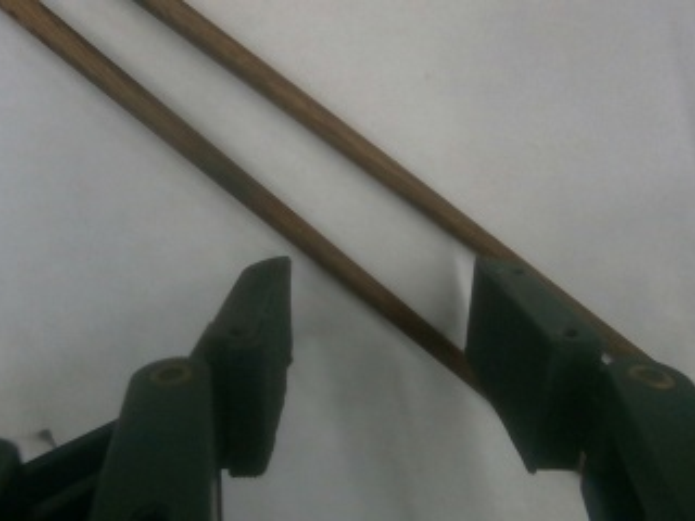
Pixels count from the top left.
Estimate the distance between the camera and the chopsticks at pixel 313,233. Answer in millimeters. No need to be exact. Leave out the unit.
112
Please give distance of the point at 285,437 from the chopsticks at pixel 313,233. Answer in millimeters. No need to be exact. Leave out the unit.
51
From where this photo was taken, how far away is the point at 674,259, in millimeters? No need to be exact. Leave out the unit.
122
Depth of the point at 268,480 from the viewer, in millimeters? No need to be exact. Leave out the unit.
116
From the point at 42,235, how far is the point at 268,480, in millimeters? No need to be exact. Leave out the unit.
79
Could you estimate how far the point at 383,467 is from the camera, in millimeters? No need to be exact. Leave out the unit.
119
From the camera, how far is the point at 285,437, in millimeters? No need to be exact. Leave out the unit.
116
